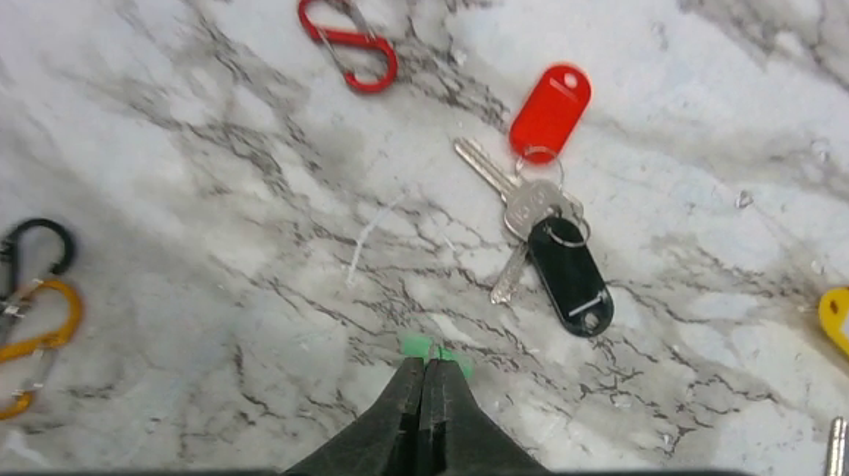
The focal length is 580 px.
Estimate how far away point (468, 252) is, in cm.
22.3
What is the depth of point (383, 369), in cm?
21.2
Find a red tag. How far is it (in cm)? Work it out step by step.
Pixel: (550, 112)
Edge pixels: (526, 100), (574, 129)
Size in pixels = √((574 - 526)² + (129 - 100)²) = 56 px
Actual size ≈ 2.2 cm
Distance = focal length × actual size / size in pixels = 580 × 2.2 / 56 = 22.8 cm
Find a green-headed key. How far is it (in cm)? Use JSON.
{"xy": [415, 344], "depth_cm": 21.5}
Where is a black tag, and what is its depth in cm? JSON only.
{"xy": [569, 286], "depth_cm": 22.0}
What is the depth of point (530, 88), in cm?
23.6
